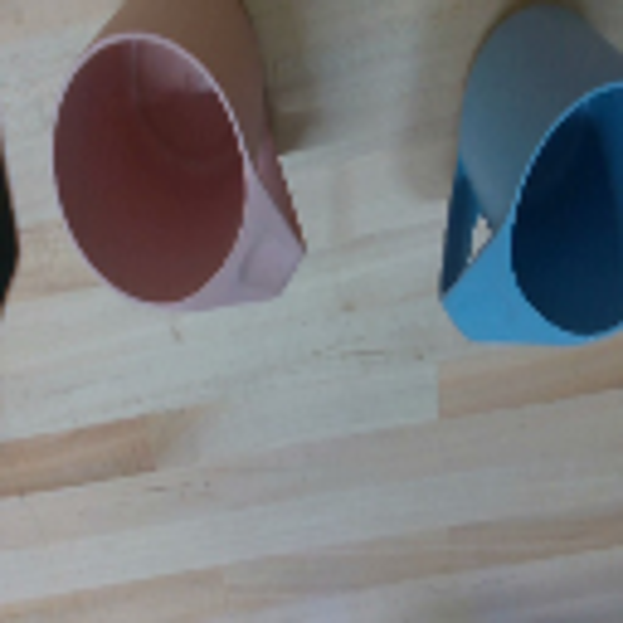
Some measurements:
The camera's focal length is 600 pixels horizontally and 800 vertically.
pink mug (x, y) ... (167, 177)
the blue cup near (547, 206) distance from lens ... 33.3 cm
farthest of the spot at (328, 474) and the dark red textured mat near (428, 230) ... can't see any dark red textured mat
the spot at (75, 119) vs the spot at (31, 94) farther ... the spot at (31, 94)
